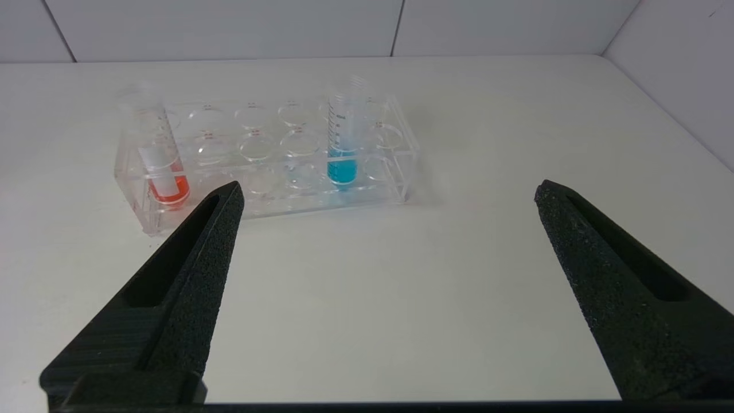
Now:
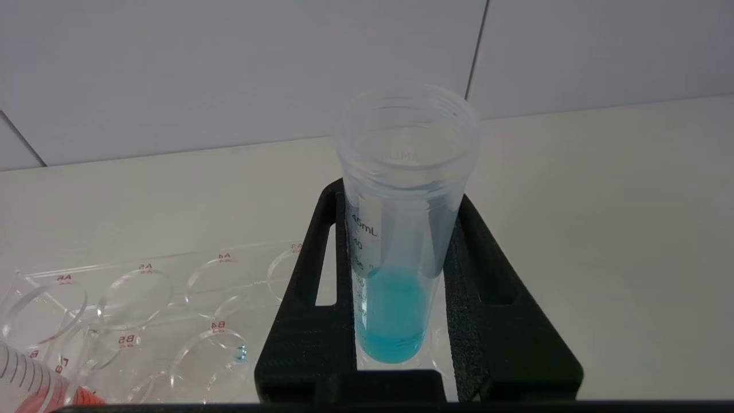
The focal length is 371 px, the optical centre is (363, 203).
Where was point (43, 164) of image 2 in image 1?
[74, 60]
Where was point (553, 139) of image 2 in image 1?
[451, 74]
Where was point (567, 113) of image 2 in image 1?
[464, 58]
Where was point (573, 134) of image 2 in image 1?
[465, 72]
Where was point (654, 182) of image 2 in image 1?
[507, 105]
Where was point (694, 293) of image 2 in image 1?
[511, 162]
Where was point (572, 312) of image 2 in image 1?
[443, 168]
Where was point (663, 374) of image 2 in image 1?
[483, 196]
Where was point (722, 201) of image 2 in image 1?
[542, 118]
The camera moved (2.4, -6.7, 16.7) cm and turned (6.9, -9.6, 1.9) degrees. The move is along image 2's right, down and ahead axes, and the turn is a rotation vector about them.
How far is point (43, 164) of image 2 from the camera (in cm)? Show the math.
Match in image 1: (74, 60)
Lens distortion: small
Corrected for the turn = (74, 60) rotated by (-6.9, 9.6, -1.9) degrees = (167, 128)
Shift in x = 167 - 43 = 124 px
Pixels from centre = 167 - 363 = -196 px
Depth = (focal length * move right - pixels from centre * move ahead) / shift = (371 * 2.4 - (-196) * 16.7) / 124 = (890.4 - (-3273.2)) / 124 = 4163.6 / 124 = 33.6 cm
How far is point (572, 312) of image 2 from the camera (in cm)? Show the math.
Match in image 1: (443, 168)
Lens distortion: small
Corrected for the turn = (443, 168) rotated by (-6.9, 9.6, -1.9) degrees = (510, 208)
Shift in y = 208 - 312 = -104 px
Pixels from centre = 208 - 203 = 5 px
Depth = (focal length * move down - pixels from centre * move ahead) / shift = (371 * (-6.7) - 5 * 16.7) / (-104) = (-2485.7 - 83.5) / (-104) = -2569.2 / (-104) = 24.7 cm
